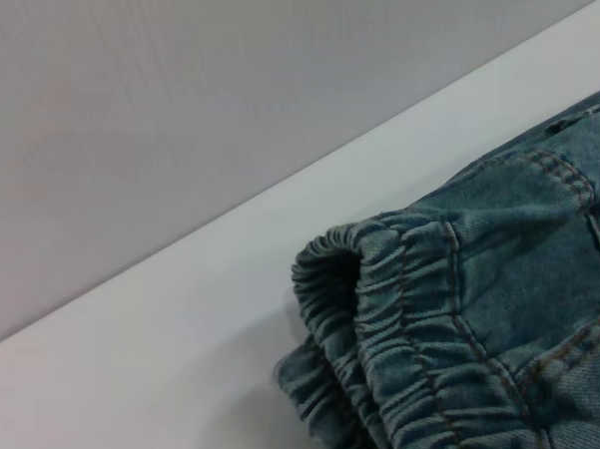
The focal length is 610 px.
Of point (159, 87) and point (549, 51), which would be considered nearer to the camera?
point (159, 87)

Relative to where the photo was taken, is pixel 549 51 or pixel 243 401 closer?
pixel 243 401

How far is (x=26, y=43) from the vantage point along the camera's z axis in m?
0.211

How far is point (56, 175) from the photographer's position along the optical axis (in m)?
0.258

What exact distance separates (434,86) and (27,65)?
21.7cm

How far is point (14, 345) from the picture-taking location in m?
0.283

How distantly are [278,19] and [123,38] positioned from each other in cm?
6.9

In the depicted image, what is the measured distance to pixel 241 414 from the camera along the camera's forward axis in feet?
0.799

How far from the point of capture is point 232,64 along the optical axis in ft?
0.881

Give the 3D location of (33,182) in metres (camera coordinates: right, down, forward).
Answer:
(-0.111, -0.018, 0.254)

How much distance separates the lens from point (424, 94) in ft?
1.136

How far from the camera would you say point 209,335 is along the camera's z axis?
0.268 meters

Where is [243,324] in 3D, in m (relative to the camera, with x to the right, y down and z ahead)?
(-0.025, 0.045, 0.269)

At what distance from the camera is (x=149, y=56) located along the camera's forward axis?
0.796 feet

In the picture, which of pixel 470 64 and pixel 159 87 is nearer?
pixel 159 87

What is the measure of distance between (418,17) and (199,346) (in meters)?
0.196

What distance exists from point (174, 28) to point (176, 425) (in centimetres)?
15.8

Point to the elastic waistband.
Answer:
(403, 333)
